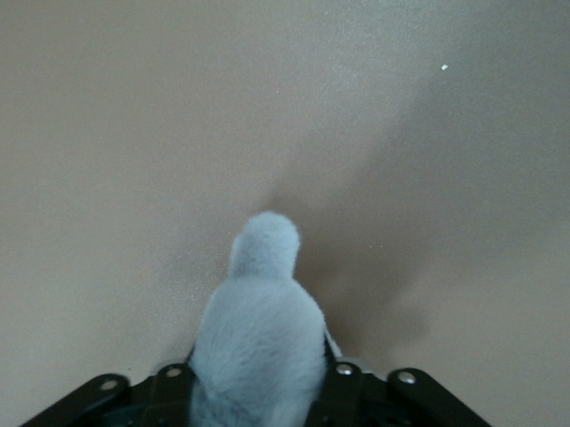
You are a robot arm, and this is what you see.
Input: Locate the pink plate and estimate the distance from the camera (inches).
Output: There isn't a pink plate in this view.
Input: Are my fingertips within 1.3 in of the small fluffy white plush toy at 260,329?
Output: no
